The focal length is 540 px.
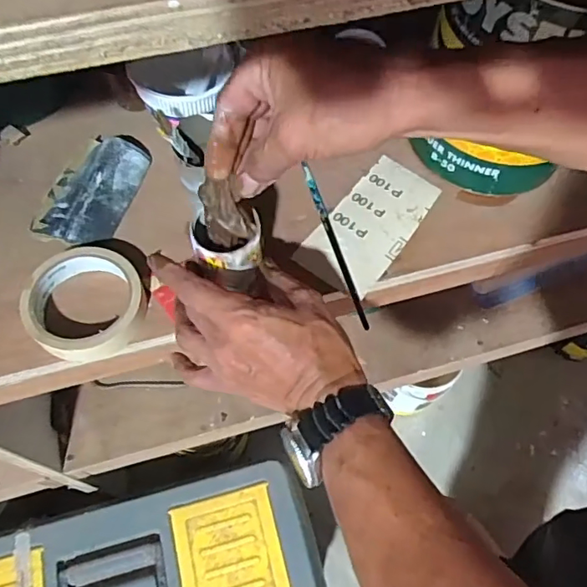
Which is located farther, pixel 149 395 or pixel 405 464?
pixel 149 395

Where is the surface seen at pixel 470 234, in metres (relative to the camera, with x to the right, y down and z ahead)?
(0.169, -0.056, 0.513)

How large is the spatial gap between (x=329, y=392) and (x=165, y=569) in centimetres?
60.4

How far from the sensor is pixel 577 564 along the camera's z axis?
0.602 m

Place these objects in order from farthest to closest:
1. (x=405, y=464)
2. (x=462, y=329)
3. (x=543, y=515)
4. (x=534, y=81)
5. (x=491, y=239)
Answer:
(x=543, y=515)
(x=462, y=329)
(x=491, y=239)
(x=405, y=464)
(x=534, y=81)

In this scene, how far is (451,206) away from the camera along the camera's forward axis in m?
0.526

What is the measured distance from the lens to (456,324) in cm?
84.7

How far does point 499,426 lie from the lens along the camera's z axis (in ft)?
3.839

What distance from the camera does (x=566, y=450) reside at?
1.162 metres

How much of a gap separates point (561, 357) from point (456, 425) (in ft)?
1.011

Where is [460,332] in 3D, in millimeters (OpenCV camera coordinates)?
(263, 61, 846)

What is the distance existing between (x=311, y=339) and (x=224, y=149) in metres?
0.133

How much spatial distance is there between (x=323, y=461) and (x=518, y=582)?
119 mm

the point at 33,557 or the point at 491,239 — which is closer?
the point at 491,239

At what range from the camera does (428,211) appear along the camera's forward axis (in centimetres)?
51.4

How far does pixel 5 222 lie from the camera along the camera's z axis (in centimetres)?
47.7

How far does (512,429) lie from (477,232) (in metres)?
0.806

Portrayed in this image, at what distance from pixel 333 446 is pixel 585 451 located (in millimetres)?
1070

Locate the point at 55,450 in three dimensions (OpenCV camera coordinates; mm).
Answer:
(-310, 205, 699)

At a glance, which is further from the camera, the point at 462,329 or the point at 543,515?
the point at 543,515

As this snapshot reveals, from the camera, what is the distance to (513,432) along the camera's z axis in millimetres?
1173

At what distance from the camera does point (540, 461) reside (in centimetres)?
115.2

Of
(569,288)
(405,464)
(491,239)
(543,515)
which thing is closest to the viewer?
(405,464)
